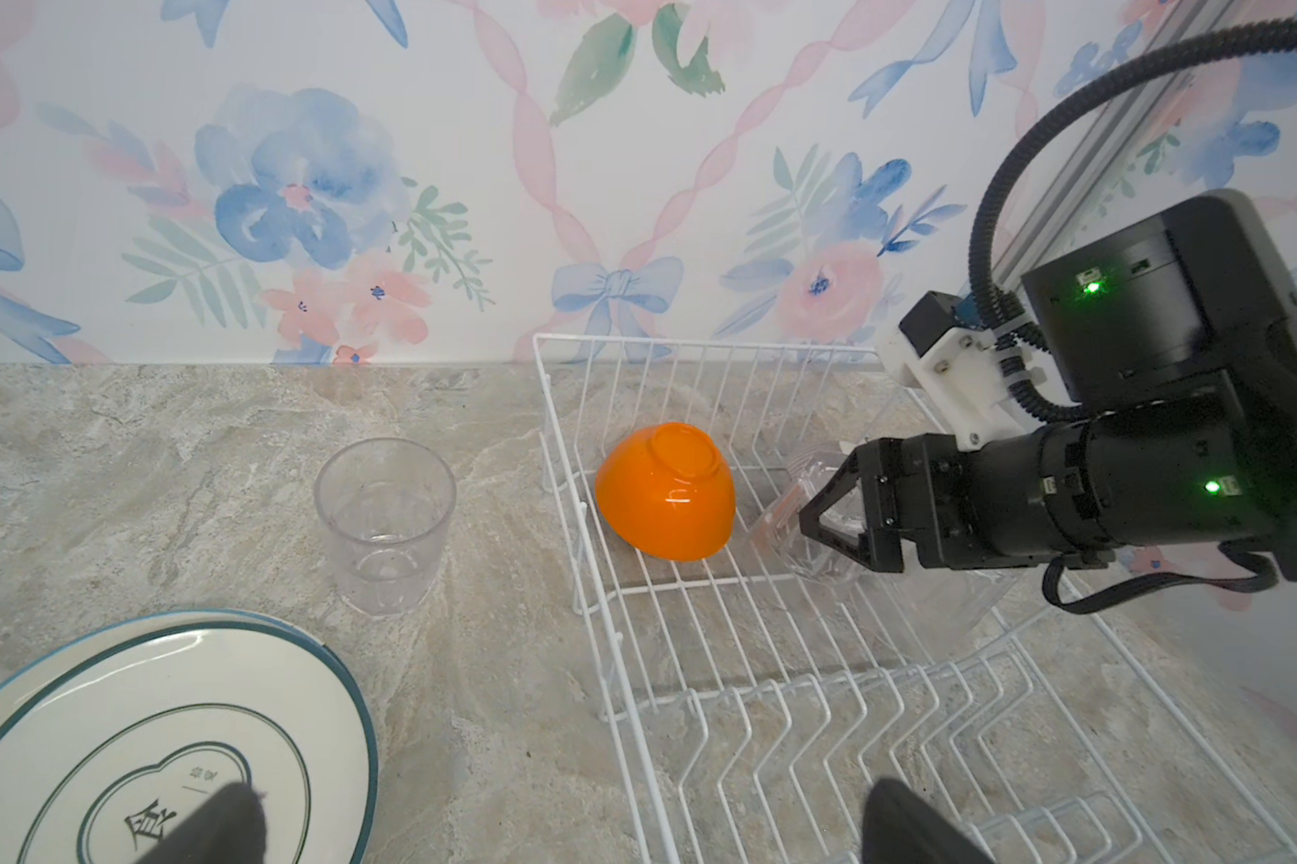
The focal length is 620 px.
teleop here, will the orange bowl at (665, 489) fit between the pads at 60 millimetres open? Answer: No
Please estimate how far the plate at (188, 703) lies from the orange bowl at (665, 489). Answer: 319 millimetres
